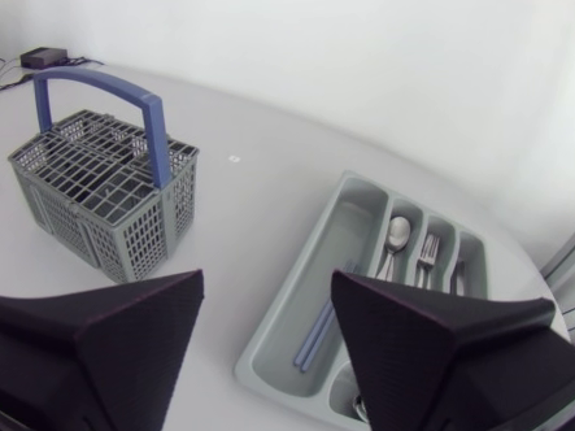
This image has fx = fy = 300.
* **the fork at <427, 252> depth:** 17.4 in.
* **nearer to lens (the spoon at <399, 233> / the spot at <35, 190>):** The spot at <35, 190>.
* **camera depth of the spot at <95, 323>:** 1.8 in.
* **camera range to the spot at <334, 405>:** 10.2 in.
